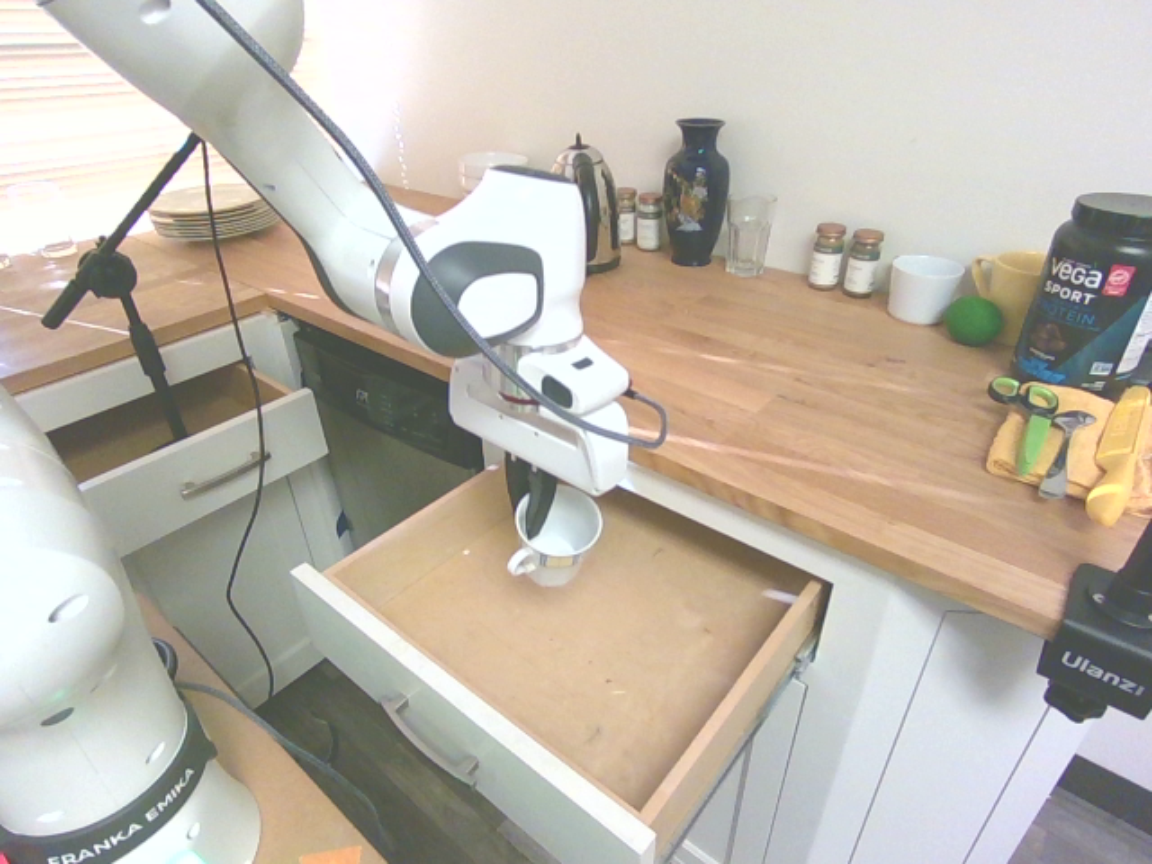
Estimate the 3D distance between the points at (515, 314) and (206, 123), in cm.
22.1
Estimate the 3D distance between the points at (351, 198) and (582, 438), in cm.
25.9
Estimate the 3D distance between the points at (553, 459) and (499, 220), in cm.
21.6
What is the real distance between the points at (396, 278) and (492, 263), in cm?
6.7
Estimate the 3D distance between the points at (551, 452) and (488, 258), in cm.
19.9
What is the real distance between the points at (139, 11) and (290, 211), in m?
0.196
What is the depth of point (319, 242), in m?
0.532
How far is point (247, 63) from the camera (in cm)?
34.4
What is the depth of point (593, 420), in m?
0.572
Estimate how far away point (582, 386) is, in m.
0.563
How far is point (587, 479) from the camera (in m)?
0.604
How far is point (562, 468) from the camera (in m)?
0.622
